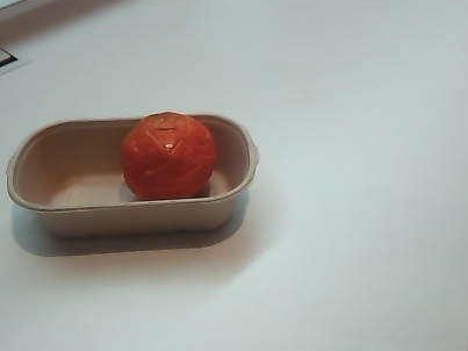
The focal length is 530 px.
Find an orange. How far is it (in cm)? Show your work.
Location: (170, 150)
Endpoints: (122, 155), (216, 155)
Size in pixels = 216 - 122 = 94 px
Actual size ~ 7.4 cm
Distance = focal length * actual size / size in pixels = 530 * 7.4 / 94 = 41.7 cm
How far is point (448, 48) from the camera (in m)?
0.610
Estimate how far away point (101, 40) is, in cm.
64.7
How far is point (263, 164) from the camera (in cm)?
47.7
